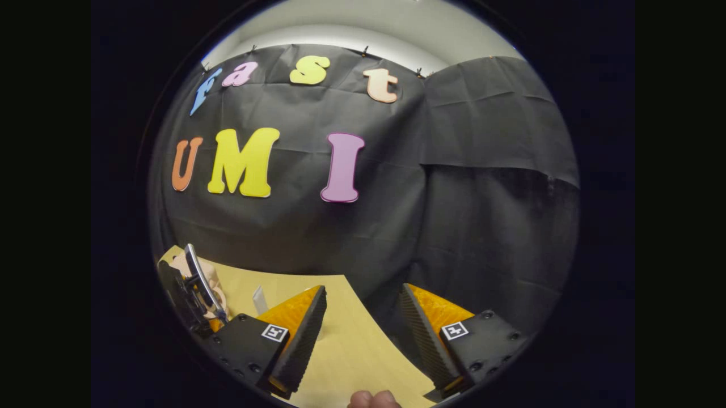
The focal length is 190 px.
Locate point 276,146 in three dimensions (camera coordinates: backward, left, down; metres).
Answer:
(-0.626, 0.329, -0.336)

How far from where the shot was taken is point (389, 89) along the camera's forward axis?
0.736 meters

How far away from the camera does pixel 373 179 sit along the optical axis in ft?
2.615

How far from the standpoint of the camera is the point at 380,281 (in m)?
0.907

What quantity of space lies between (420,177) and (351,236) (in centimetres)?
46.9

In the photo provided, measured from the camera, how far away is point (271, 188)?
654 mm

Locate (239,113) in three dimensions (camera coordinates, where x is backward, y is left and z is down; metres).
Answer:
(-0.530, 0.510, -0.521)

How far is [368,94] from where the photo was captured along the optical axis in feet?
2.314

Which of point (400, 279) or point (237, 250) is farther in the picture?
point (400, 279)

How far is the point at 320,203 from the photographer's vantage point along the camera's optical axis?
0.733 meters

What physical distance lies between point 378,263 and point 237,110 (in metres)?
1.046

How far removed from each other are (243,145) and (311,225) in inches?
18.87

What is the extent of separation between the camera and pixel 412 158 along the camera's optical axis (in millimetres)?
856

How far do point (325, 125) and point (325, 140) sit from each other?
0.079 m

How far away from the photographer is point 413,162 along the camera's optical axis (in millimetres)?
861

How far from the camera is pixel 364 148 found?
29.54 inches

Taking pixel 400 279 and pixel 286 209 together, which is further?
pixel 400 279

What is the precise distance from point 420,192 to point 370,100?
22.73 inches

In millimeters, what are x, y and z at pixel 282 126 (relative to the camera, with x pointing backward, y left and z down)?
(-614, 312, -438)

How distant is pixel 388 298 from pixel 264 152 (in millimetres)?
1020
